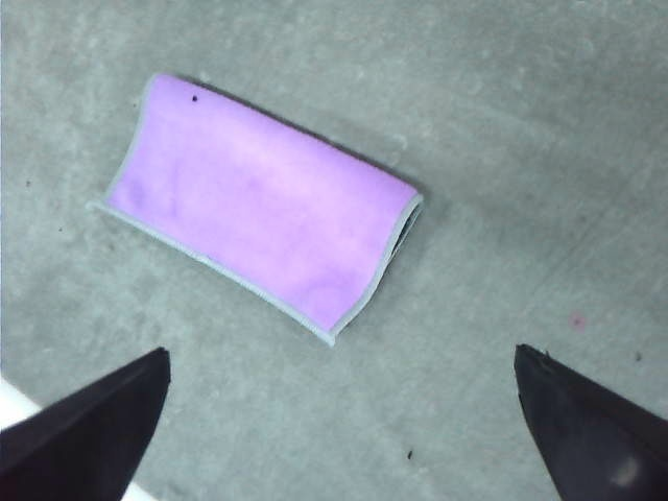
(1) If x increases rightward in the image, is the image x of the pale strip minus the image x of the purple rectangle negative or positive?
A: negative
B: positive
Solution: A
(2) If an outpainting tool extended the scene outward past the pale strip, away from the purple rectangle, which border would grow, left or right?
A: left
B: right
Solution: A
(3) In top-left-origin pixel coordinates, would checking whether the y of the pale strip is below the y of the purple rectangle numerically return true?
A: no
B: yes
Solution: A
